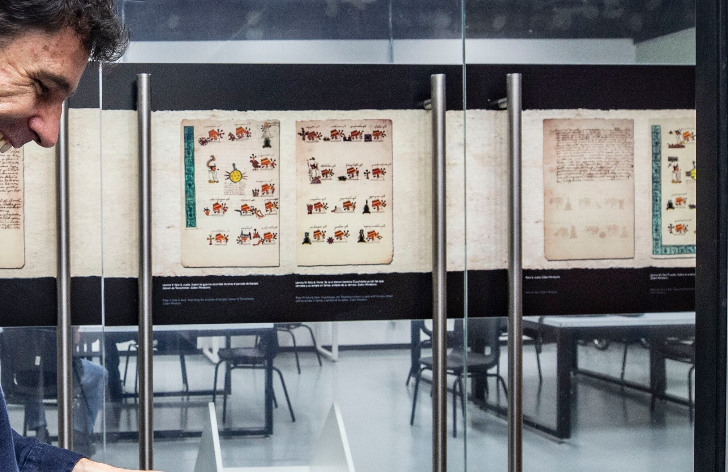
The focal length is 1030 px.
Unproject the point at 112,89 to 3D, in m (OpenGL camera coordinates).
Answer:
(-0.71, 0.41, -2.86)

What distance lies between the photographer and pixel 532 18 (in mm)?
3337

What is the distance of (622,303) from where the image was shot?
3.27 meters

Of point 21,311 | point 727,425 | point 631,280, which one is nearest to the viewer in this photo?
point 727,425

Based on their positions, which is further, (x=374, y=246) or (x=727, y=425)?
(x=374, y=246)

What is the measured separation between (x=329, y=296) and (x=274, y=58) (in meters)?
0.73

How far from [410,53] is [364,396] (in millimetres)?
1051

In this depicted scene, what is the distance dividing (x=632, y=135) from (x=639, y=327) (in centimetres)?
65

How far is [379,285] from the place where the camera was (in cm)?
305

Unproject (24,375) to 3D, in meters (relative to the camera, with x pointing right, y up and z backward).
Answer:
(-1.00, -0.41, -2.92)

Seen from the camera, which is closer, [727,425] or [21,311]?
[727,425]

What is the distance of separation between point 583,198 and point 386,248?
25.1 inches

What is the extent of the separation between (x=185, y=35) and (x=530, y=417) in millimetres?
1655

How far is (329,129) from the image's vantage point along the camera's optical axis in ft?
9.92

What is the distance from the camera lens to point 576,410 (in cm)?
351

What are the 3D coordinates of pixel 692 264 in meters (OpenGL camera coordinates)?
(0.99, -0.09, -3.35)

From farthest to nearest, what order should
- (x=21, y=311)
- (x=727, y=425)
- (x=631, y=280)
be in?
1. (x=631, y=280)
2. (x=21, y=311)
3. (x=727, y=425)

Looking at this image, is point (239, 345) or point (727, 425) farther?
point (239, 345)

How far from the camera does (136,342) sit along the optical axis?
2898 millimetres

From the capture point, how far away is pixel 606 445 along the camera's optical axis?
353 centimetres

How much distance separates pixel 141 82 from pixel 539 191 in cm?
123

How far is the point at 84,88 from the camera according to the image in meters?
2.83

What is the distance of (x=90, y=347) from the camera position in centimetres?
295
